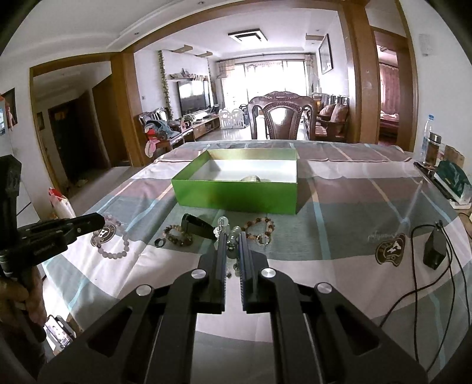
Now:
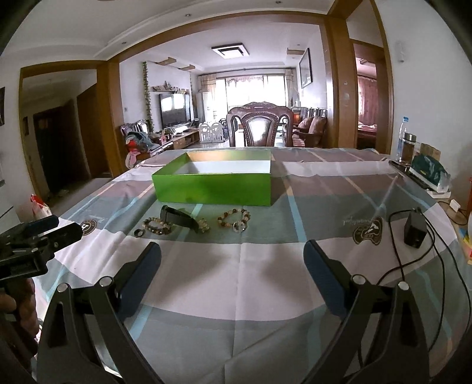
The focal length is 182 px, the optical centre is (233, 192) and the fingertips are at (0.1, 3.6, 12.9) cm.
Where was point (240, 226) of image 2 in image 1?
[264, 239]
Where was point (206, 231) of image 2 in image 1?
[228, 243]
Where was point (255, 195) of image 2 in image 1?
[279, 202]
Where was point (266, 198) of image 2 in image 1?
[291, 205]
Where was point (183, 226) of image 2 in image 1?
[205, 237]
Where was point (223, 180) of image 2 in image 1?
[246, 186]
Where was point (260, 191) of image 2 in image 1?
[285, 197]
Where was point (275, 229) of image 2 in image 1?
[299, 243]
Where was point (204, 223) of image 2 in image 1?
[227, 234]
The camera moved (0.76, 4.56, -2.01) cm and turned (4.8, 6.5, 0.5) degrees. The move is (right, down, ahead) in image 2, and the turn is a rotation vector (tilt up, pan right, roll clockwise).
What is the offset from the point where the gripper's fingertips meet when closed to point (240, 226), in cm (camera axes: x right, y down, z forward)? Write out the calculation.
In image 1: (264, 239)
Lens distortion: small
Corrected for the turn = (264, 239) rotated by (-4.8, -6.5, -0.5) degrees = (244, 255)
Shift in y = 255 - 226 = 29 px
Pixels from centre = 255 - 192 = 63 px
Depth = (focal length * move down - pixels from centre * move ahead) / shift = (182 * 4.56 - 63 * (-2.01)) / 29 = (829.92 - (-126.63)) / 29 = 956.55 / 29 = 33.0 cm
Right of the camera = (x - centre x) * depth / focal length = (240 - 233) * 33.0 / 182 = 1.3 cm
Down from the camera = (y - centre y) * depth / focal length = (226 - 192) * 33.0 / 182 = 6.2 cm
Offset = (right, down, depth) - fingertips = (1.3, 6.2, 33.0) - (0.1, 3.6, 12.9) = (1.2, 2.6, 20.1) cm
Between the fingers? no
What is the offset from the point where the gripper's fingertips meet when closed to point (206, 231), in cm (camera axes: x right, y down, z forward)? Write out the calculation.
In image 1: (228, 243)
Lens distortion: small
Corrected for the turn = (228, 243) rotated by (-4.8, -6.5, -0.5) degrees = (207, 261)
Shift in y = 261 - 231 = 30 px
Pixels from centre = 261 - 192 = 69 px
Depth = (focal length * move down - pixels from centre * move ahead) / shift = (182 * 4.56 - 69 * (-2.01)) / 30 = (829.92 - (-138.69)) / 30 = 968.61 / 30 = 32.3 cm
Right of the camera ≈ -4.9 cm
Down from the camera ≈ 7.1 cm
Offset = (right, down, depth) - fingertips = (-4.9, 7.1, 32.3) - (0.1, 3.6, 12.9) = (-5.0, 3.5, 19.4) cm
Between the fingers? no
